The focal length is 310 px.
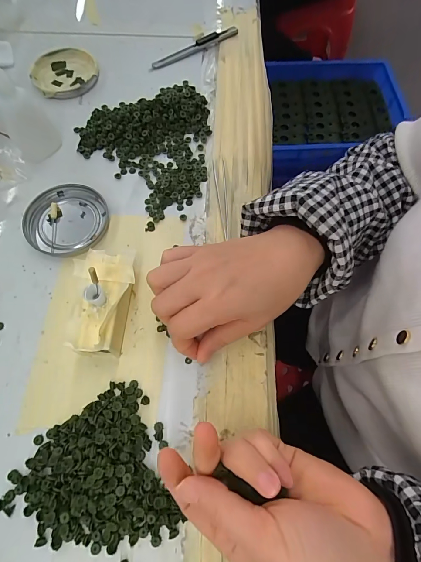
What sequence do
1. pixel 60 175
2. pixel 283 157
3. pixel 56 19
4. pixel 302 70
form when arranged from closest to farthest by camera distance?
pixel 60 175
pixel 56 19
pixel 283 157
pixel 302 70

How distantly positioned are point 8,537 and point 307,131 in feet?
3.526

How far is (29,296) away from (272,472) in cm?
24.6

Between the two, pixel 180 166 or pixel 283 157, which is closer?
pixel 180 166

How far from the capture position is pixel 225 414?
0.245 m

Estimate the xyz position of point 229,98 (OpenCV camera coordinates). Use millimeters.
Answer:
(23, -217, 368)

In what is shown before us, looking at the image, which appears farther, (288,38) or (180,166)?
(288,38)

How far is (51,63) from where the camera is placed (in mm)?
396

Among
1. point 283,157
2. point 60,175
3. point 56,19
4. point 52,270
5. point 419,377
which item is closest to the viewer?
point 419,377

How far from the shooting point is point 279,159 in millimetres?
893

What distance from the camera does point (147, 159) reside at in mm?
340

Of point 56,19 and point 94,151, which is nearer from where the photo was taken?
point 94,151

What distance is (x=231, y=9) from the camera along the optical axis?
447mm

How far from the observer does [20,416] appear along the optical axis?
244mm

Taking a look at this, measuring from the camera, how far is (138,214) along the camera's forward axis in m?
0.315

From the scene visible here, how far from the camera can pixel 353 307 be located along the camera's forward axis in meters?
0.319

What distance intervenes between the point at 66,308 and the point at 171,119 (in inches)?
9.30

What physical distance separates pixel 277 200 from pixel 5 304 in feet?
0.833

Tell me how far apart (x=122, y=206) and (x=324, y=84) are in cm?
103.3

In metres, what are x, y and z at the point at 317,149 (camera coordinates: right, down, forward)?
(0.303, -0.373, 0.882)

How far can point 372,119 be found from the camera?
3.257 feet

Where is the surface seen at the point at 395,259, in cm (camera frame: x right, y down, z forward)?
(14.1, -1.6, 23.7)

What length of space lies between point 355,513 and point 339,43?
5.118 feet
